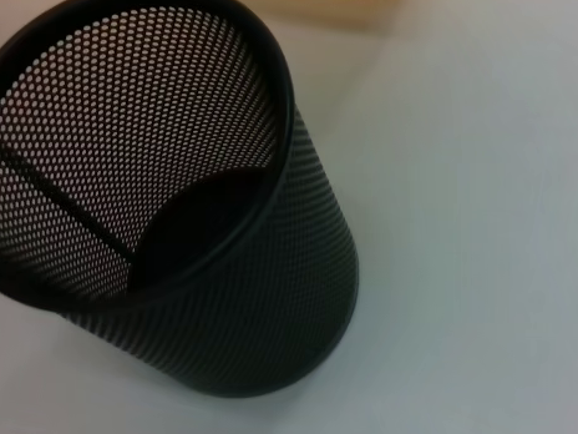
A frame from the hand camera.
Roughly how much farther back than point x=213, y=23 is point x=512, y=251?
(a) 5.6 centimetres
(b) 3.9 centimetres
a
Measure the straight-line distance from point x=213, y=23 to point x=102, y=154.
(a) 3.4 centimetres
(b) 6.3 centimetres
b
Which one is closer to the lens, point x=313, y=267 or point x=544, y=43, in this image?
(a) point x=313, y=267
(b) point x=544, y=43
a
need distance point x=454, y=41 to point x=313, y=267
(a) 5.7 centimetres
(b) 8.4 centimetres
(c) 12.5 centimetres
c
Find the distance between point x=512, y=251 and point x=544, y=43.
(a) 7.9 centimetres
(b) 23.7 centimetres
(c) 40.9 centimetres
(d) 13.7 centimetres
a
